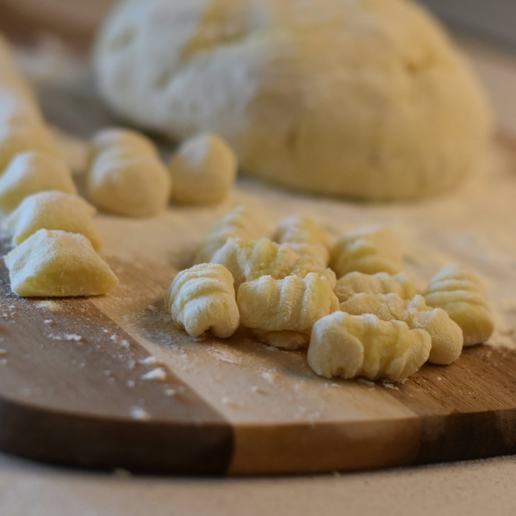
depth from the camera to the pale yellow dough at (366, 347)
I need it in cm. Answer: 22.9 cm.
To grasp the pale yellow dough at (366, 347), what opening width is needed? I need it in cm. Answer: I'd say 1.5 cm.
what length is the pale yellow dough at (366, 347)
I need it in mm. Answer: It's 29 mm long.
